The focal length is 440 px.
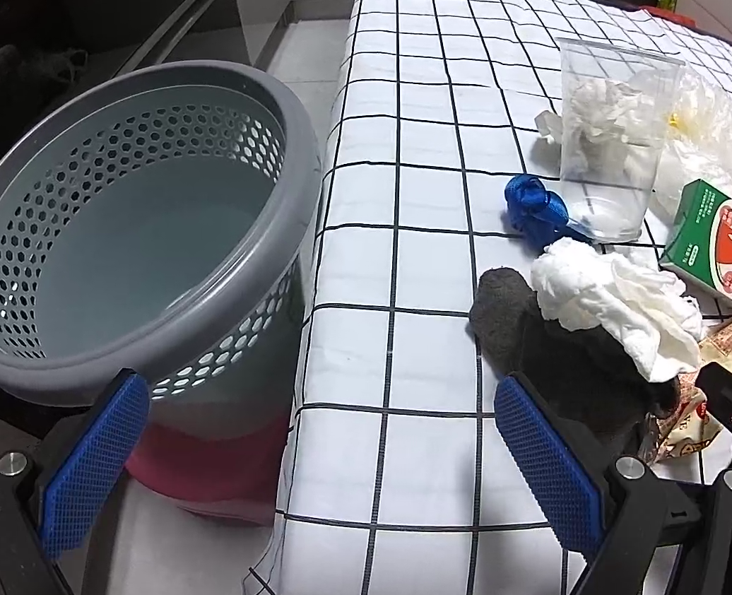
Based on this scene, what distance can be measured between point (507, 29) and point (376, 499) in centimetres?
40.6

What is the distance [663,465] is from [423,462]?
0.372 ft

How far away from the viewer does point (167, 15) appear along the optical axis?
0.504 metres

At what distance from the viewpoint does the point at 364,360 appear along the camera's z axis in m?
0.184

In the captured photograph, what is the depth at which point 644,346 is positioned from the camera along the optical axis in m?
0.107

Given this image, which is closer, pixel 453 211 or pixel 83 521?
pixel 83 521

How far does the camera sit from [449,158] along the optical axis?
247 mm

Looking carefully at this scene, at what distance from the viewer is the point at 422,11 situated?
1.196ft

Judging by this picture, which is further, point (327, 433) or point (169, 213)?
point (169, 213)

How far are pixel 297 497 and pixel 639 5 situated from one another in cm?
124.2

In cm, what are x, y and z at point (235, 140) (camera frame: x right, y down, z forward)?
(-10.3, -12.5, 32.0)

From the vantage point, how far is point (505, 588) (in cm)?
13.3

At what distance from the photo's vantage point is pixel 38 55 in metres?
0.283

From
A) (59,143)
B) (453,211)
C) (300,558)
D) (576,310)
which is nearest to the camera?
(576,310)

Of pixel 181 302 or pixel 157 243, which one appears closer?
pixel 181 302

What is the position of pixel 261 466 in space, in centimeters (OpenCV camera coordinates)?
(-9.8, 16.9, 39.6)

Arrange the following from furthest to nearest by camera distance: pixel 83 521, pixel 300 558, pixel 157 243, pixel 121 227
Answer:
pixel 157 243
pixel 121 227
pixel 300 558
pixel 83 521

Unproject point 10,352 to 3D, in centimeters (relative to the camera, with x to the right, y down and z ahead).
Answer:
(-20.8, 3.9, 19.3)

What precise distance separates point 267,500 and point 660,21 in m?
0.772

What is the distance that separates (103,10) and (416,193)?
45.7cm

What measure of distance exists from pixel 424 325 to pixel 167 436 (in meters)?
0.337

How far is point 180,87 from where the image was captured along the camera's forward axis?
0.950 feet

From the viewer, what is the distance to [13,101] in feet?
0.889
